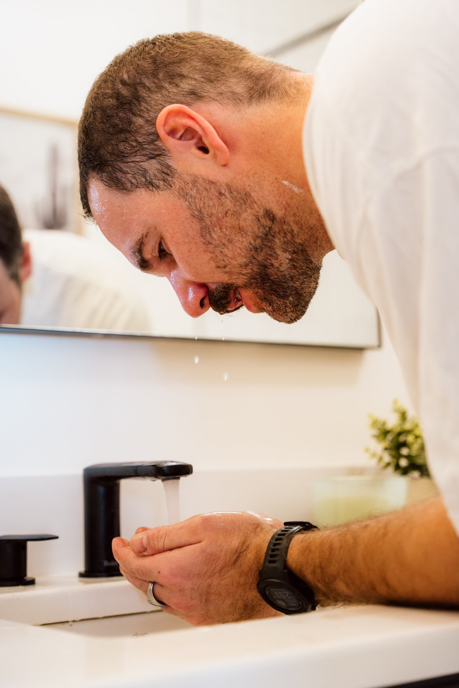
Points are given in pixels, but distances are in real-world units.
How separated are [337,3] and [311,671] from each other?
134 cm

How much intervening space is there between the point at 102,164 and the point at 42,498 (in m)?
0.51

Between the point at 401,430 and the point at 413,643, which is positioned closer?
the point at 413,643

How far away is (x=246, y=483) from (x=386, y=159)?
803 millimetres

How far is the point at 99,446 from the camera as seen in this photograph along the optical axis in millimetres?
1084

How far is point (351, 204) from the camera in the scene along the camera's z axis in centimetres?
50

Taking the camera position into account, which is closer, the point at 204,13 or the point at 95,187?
the point at 95,187

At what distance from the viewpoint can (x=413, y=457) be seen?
1.26m

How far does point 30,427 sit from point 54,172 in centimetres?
41

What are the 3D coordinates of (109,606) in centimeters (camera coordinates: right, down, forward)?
(-17, 37, 92)

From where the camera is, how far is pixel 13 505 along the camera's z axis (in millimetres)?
982

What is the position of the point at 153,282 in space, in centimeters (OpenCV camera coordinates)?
(-13, -10, 111)

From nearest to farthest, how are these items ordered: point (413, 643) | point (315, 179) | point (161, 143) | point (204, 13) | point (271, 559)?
1. point (413, 643)
2. point (315, 179)
3. point (271, 559)
4. point (161, 143)
5. point (204, 13)

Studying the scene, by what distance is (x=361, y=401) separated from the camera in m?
1.39

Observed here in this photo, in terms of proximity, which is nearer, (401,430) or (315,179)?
(315,179)

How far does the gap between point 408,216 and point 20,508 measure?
763mm

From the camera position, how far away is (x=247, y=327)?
1.20 meters

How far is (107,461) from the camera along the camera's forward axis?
1.09 m

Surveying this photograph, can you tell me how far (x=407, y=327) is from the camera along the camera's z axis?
486 millimetres

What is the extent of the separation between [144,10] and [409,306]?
36.0 inches

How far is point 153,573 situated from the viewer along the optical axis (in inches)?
29.6

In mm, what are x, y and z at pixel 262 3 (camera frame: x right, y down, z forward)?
(64, -658, 1266)

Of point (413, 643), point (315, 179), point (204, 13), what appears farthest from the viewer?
point (204, 13)
